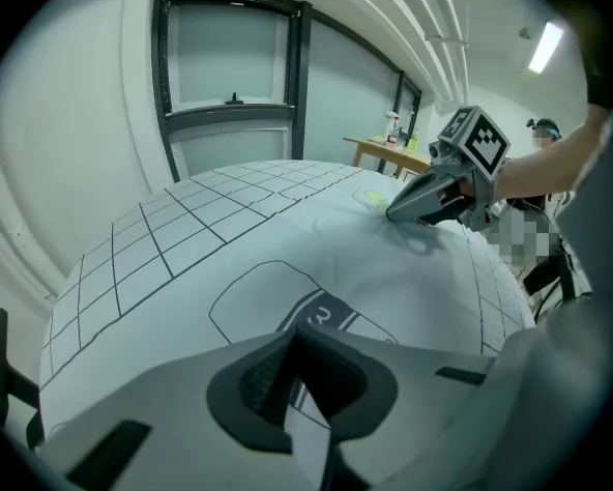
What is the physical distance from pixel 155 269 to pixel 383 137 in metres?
1.57

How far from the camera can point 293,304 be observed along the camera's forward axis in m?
0.12

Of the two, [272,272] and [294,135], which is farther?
[294,135]

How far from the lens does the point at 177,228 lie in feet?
0.57

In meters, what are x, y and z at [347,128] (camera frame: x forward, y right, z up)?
(1.398, 0.442, 1.222)

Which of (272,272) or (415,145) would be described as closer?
(272,272)

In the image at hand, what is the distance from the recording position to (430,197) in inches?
6.50

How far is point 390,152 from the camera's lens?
86.0cm

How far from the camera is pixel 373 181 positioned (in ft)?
1.23

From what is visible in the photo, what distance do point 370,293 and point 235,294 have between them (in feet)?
0.39

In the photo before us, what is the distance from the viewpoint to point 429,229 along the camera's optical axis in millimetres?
234

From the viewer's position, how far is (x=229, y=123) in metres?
0.77

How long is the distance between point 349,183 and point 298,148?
103.4cm

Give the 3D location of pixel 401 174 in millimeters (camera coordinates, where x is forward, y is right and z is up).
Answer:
(2159, 1510, 1120)

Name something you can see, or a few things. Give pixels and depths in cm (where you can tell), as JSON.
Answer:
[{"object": "dark-framed window", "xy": [237, 77]}, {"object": "wooden table", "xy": [387, 150], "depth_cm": 86.8}]

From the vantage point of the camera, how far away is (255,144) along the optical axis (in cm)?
97.3

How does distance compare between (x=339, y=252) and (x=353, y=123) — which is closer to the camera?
(x=339, y=252)

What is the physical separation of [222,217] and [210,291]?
0.12 meters
